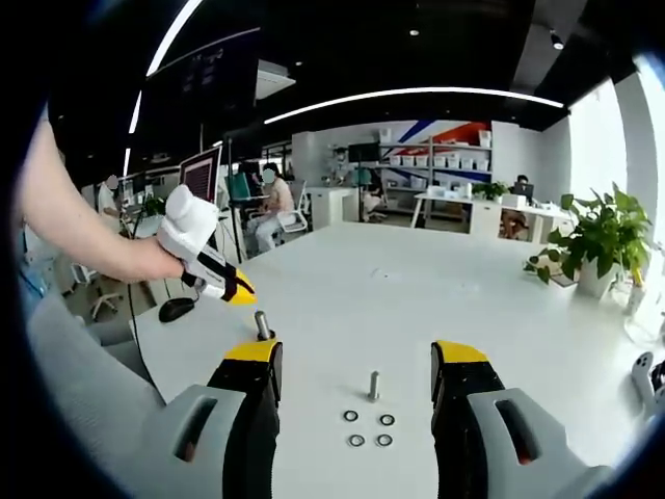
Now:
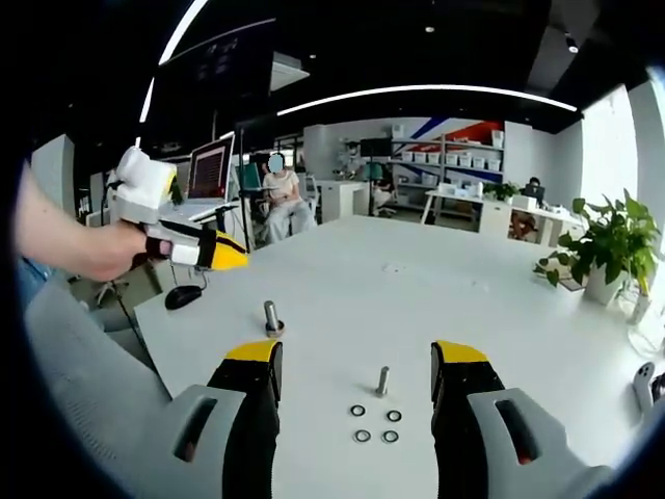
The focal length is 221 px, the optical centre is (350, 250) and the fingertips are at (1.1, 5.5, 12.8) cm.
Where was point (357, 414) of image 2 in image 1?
[351, 419]
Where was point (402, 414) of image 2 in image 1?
[395, 418]
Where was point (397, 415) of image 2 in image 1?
[390, 419]
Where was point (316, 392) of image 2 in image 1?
[310, 399]
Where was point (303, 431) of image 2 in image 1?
[300, 437]
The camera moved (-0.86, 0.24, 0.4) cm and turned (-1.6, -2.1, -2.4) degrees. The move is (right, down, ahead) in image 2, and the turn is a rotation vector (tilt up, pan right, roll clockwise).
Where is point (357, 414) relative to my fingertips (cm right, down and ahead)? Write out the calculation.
Match in image 1: (351, 419)
Lens distortion: too large to triangulate
Depth by eye ≈ 21.8 cm
Right of the camera ≈ 0.9 cm
Down from the camera ≈ 20.2 cm
From the fingertips = (right, down, depth) − fingertips = (0.9, 20.2, 21.8) − (1.1, 5.5, 12.8) = (-0.2, 14.7, 9.0) cm
If I closed now, would that point be between the fingertips? no
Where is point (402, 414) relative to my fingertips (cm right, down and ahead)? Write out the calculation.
Match in image 1: (395, 418)
Lens distortion: too large to triangulate
Depth by eye ≈ 21.4 cm
Right of the camera ≈ 6.5 cm
Down from the camera ≈ 20.4 cm
From the fingertips = (right, down, depth) − fingertips = (6.5, 20.4, 21.4) − (1.1, 5.5, 12.8) = (5.4, 14.9, 8.6) cm
If I closed now, would that point be between the fingertips? no
